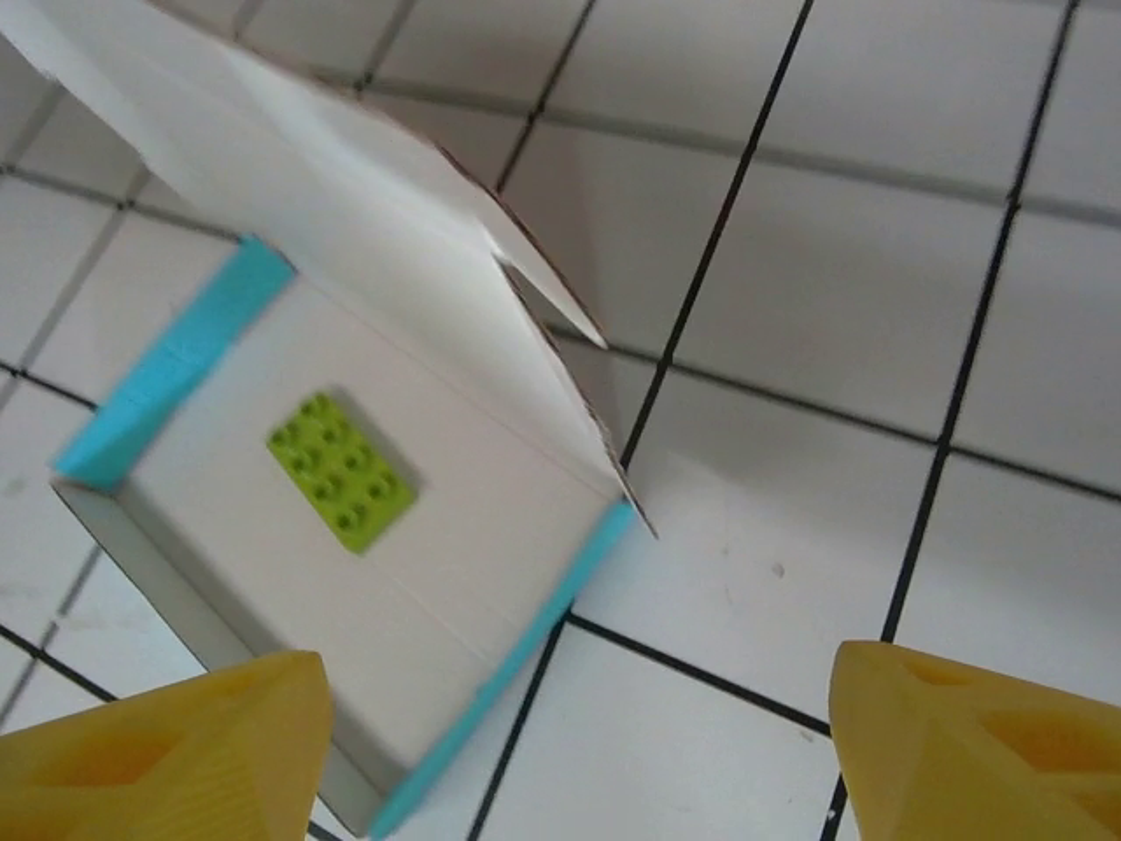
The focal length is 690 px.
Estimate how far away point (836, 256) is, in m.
0.262
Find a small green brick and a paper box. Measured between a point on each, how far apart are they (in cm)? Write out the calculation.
Small green brick: pixel (347, 482), depth ~ 26.6 cm
Paper box: pixel (391, 622), depth ~ 25.5 cm
Gap in the image plane ~ 5.4 cm
Depth gap = 26.6 - 25.5 = 1.1 cm
Straight-line distance = sqrt(gap in the image plane**2 + depth gap**2) = sqrt(5.4**2 + 1.1**2) = 5.5 cm
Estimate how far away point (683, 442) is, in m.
0.252
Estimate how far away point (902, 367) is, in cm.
24.3
